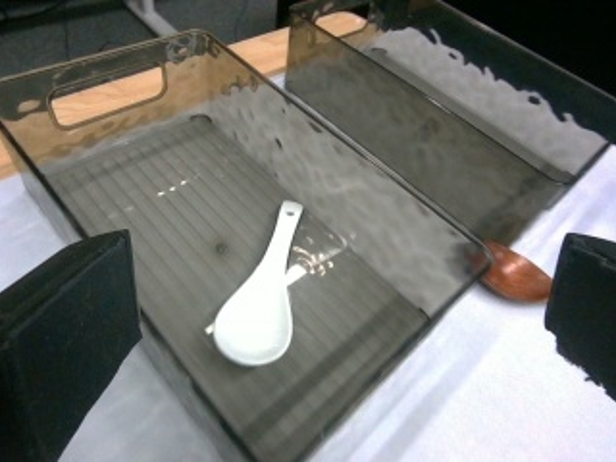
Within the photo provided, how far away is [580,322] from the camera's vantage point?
0.08m

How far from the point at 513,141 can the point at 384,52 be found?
17.7 centimetres

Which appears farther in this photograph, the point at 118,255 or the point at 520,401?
the point at 520,401

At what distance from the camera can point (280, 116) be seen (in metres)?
0.29

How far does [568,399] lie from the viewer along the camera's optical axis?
25.6 cm

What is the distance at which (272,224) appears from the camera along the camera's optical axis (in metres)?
0.30

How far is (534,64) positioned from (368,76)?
167mm

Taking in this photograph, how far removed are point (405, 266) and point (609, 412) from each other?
15.0 centimetres

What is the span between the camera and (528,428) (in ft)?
0.79

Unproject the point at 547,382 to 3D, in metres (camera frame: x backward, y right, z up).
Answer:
(-0.260, 0.149, -0.094)

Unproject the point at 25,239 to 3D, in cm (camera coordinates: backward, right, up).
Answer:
(-26.0, -17.9, -0.5)

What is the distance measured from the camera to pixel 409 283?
274mm

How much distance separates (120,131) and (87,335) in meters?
0.28

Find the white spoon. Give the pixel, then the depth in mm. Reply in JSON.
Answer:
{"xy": [264, 299], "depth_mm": 247}

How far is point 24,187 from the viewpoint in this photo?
285 mm

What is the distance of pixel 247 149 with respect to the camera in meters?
0.34

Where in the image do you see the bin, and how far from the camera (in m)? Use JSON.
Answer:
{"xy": [116, 91], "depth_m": 0.371}

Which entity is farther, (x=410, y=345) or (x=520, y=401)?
(x=520, y=401)

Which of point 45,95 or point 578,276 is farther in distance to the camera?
point 45,95
